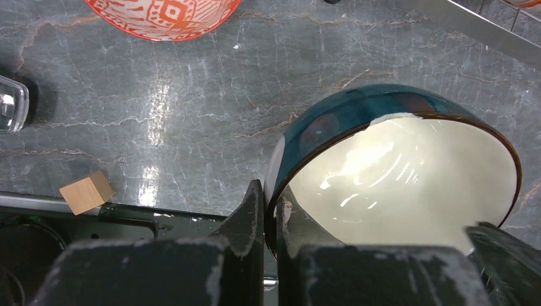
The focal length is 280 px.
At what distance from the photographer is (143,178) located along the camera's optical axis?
252 mm

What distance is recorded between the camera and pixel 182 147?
253mm

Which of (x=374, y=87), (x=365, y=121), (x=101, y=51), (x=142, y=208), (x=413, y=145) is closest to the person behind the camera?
(x=365, y=121)

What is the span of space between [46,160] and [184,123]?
11.9 cm

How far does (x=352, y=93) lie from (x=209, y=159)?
176 millimetres

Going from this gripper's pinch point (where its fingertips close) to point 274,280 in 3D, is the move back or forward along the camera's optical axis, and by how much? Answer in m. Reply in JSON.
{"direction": "back", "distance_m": 0.040}

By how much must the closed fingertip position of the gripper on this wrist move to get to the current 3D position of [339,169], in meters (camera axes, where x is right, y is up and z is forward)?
(0.038, 0.010, 0.008)

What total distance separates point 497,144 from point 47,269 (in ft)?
1.000

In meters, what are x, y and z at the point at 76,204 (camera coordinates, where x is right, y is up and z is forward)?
(-0.160, -0.041, 0.221)

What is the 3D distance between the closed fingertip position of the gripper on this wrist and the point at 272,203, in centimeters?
4.3

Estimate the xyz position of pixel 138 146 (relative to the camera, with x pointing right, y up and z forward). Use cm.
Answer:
(-12.2, 0.7, 24.6)

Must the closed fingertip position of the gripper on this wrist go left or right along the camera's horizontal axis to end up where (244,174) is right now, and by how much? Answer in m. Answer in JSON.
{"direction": "left", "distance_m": 0.027}

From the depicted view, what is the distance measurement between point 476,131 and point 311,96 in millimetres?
170

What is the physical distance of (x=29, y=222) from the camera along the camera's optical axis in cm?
23.2

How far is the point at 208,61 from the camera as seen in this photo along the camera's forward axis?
0.797ft

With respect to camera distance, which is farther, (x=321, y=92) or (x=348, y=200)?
(x=321, y=92)

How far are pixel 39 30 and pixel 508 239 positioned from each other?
326 millimetres

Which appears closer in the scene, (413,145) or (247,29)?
(413,145)

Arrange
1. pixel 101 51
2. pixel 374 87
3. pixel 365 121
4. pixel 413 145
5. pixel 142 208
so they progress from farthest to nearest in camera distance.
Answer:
pixel 142 208
pixel 101 51
pixel 413 145
pixel 374 87
pixel 365 121

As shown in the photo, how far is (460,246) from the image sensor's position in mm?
141

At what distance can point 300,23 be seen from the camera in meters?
0.252

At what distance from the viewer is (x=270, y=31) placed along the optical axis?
0.248 m

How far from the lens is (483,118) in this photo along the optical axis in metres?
0.313

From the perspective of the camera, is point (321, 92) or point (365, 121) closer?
point (365, 121)

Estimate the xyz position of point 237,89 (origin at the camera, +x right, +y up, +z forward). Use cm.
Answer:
(-3.5, 5.9, 25.2)

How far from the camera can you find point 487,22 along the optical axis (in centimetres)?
20.5
